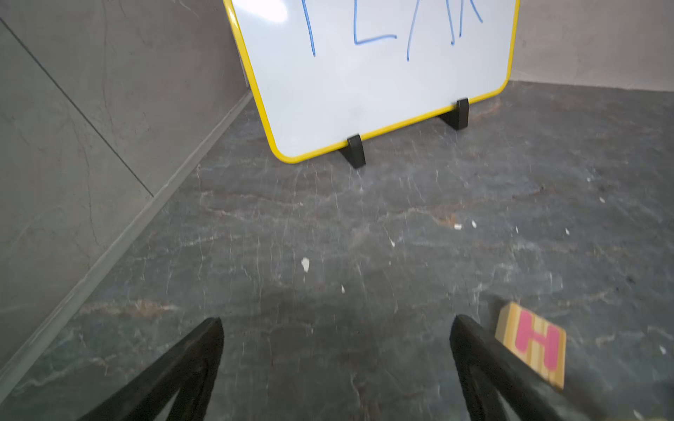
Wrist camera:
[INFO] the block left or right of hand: right
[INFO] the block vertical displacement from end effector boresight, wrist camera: down by 4 cm
